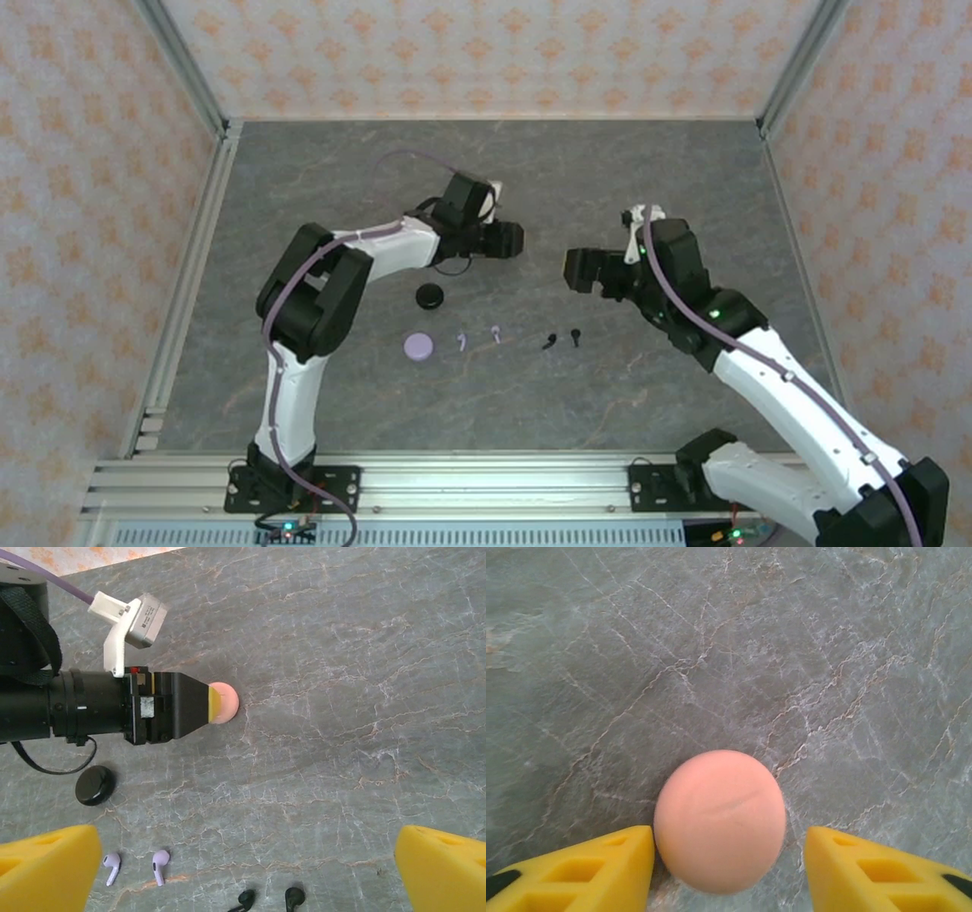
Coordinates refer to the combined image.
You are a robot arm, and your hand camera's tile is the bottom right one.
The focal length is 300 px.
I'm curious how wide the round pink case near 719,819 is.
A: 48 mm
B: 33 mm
A
